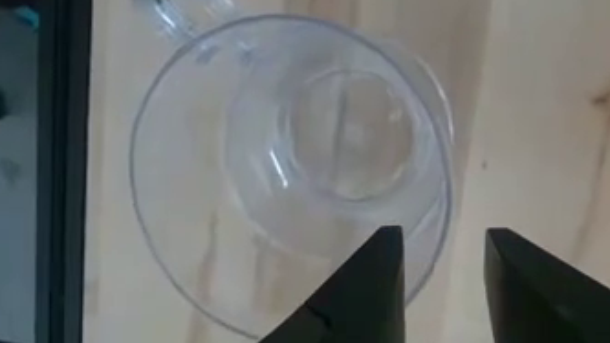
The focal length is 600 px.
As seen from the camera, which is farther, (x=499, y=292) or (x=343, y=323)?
(x=499, y=292)

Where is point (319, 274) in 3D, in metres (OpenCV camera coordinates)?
(0.006, 0.038, 0.226)

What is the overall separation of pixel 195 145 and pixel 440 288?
0.104 meters

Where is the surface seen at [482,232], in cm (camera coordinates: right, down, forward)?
(6.2, 2.1, 20.5)

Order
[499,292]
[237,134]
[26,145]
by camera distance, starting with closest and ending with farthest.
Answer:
[499,292], [237,134], [26,145]

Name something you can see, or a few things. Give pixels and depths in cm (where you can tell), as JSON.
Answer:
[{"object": "black bar", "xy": [66, 98], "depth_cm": 23.6}, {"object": "clear glass cup", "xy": [292, 171]}]

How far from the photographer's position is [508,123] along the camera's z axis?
194 millimetres

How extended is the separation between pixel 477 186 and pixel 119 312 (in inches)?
5.88

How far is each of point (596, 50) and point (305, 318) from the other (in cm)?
15.5

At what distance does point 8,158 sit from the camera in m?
1.171

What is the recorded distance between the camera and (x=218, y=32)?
0.217m

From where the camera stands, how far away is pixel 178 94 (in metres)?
0.226

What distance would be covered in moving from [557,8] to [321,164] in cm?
9.6

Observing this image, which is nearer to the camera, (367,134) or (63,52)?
(367,134)

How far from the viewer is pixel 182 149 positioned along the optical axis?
0.755 feet

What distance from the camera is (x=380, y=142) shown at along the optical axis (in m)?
0.208

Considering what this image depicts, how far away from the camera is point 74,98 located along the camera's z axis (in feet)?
0.769

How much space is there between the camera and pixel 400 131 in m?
0.206
